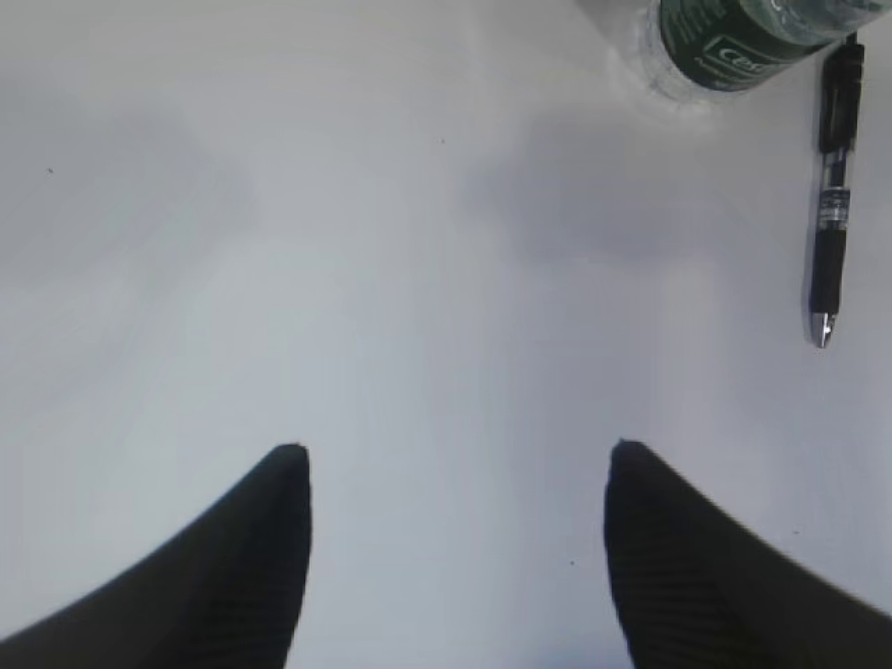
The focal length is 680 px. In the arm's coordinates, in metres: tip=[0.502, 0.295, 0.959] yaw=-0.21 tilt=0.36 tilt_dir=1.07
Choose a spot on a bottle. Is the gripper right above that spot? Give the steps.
Bottle: at (707, 49)
Spot straight below the gripper: (407, 376)
Gap right in the picture ~ 0.111 m
Gap up in the picture ~ 0.129 m
Picture right, in the arm's axes = (cos(yaw), sin(yaw)) = (cos(-0.21), sin(-0.21)) = (0.978, -0.208)
Picture up, in the arm's axes = (-sin(yaw), cos(yaw)) = (0.208, 0.978)
Move = gap right * picture right + gap up * picture up = 0.111 * (0.978, -0.208) + 0.129 * (0.208, 0.978) = (0.135, 0.103) m
New position = tip + move = (0.502, 0.295) + (0.135, 0.103) = (0.637, 0.398) m
Distance to move = sqrt(0.135**2 + 0.103**2) = 0.170 m
Lined up (within 0.02 m)? 0.170 >= 0.02, so no
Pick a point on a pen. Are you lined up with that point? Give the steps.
Pen: at (843, 66)
Spot straight below the gripper: (407, 376)
Gap right in the picture ~ 0.196 m
Gap up in the picture ~ 0.141 m
Picture right, in the arm's axes = (cos(yaw), sin(yaw)) = (cos(-0.21), sin(-0.21)) = (0.978, -0.208)
Picture up, in the arm's axes = (-sin(yaw), cos(yaw)) = (0.208, 0.978)
Move = gap right * picture right + gap up * picture up = 0.196 * (0.978, -0.208) + 0.141 * (0.208, 0.978) = (0.221, 0.097) m
New position = tip + move = (0.502, 0.295) + (0.221, 0.097) = (0.723, 0.392) m
Distance to move = sqrt(0.221**2 + 0.097**2) = 0.241 m
Lined up (within 0.02 m)? 0.241 >= 0.02, so no
